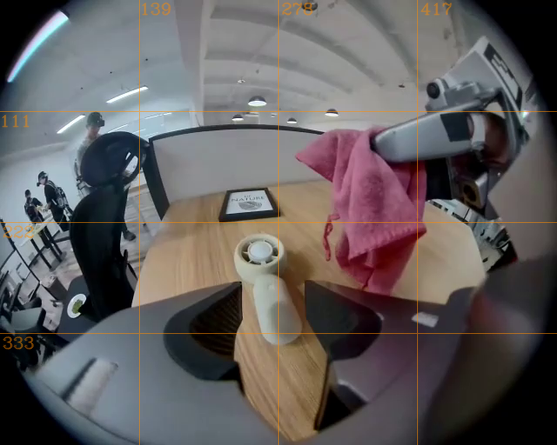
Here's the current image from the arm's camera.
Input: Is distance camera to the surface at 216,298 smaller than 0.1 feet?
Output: No.
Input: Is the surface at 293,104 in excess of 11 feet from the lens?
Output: Yes.
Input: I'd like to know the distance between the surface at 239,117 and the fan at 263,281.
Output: 23.8 feet.
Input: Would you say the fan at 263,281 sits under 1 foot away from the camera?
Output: Yes.
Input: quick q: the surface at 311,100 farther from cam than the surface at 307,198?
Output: Yes.
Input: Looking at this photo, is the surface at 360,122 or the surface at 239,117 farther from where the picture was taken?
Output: The surface at 239,117.
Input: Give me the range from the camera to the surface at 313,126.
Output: 19.4 feet.
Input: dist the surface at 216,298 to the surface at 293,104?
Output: 26.9 feet.
